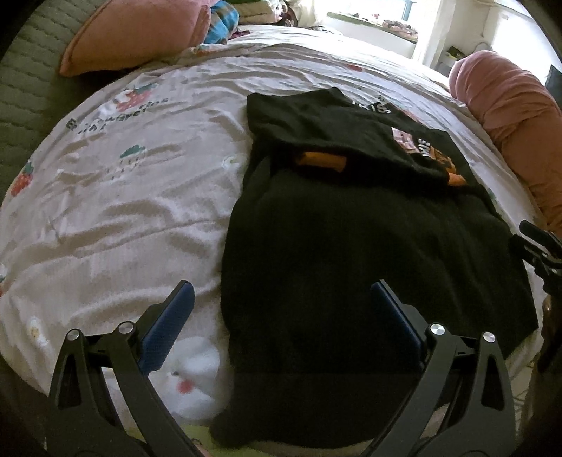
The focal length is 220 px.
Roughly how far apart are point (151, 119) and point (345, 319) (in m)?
0.368

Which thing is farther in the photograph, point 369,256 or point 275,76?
point 275,76

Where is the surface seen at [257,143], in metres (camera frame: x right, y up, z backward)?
(-0.025, 0.089, -0.228)

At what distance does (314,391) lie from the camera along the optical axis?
0.101m

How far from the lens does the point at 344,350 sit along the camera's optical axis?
4.73 inches

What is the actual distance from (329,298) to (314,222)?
62mm

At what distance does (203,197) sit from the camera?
7.60 inches

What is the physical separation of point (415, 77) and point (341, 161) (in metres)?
0.975

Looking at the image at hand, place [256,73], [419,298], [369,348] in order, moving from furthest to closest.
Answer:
[256,73]
[419,298]
[369,348]

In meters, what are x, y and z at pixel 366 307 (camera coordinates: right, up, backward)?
(0.062, -0.059, -0.139)

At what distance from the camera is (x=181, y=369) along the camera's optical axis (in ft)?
0.343

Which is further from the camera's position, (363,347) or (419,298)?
(419,298)

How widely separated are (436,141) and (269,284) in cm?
40.1

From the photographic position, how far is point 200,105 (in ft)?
0.981

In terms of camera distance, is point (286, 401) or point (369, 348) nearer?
point (286, 401)

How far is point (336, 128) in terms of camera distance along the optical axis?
25.9 cm

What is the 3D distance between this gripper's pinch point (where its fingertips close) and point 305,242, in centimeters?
4.2

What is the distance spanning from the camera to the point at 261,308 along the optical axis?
0.430 ft

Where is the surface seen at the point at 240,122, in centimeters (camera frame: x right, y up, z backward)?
(-5.6, 14.5, -28.0)

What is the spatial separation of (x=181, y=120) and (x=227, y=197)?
0.595 feet

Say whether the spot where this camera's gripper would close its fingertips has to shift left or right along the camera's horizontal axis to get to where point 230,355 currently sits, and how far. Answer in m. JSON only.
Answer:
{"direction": "left", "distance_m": 0.031}

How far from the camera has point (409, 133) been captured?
0.310 m

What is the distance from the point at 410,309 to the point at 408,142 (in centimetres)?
29.3

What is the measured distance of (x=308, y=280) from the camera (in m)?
0.146

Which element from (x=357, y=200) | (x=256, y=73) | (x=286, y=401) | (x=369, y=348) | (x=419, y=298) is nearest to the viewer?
(x=286, y=401)

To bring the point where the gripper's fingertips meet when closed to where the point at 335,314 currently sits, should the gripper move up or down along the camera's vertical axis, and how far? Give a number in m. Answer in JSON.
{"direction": "down", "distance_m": 0.026}

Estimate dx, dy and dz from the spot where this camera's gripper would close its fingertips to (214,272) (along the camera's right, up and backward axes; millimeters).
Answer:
(-47, 0, -19)
